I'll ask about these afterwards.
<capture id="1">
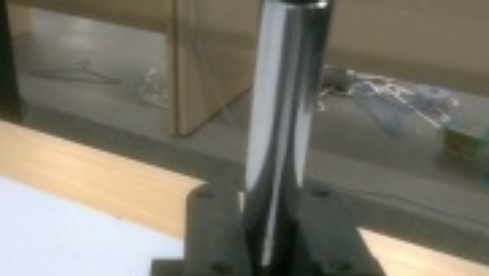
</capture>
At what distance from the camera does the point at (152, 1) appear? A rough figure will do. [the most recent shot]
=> Its depth is about 1.7m.
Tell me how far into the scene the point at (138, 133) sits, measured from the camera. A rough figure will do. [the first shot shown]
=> Maybe 1.9m.
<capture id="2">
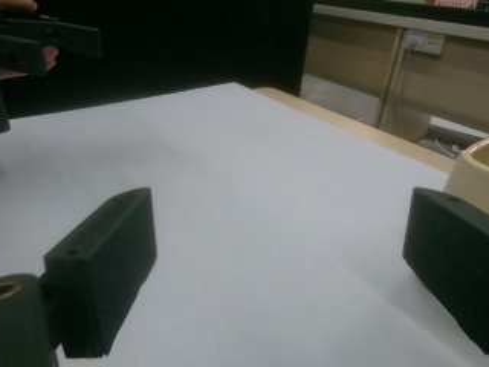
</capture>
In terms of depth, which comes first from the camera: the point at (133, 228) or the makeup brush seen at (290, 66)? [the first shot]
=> I'd say the makeup brush seen at (290, 66).
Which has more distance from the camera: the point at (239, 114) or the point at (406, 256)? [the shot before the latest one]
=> the point at (239, 114)
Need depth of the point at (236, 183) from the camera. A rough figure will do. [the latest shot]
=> Roughly 0.4m.
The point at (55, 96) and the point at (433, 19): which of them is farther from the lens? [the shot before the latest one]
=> The point at (55, 96) is farther.
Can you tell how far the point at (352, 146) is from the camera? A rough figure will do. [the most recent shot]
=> Roughly 0.5m.
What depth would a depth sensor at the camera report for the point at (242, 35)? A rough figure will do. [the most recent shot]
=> The point at (242, 35) sits about 1.4m away.
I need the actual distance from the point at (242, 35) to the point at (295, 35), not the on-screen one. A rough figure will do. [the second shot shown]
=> Best guess: 0.2m.
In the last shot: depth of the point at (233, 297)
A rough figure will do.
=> Roughly 0.2m.
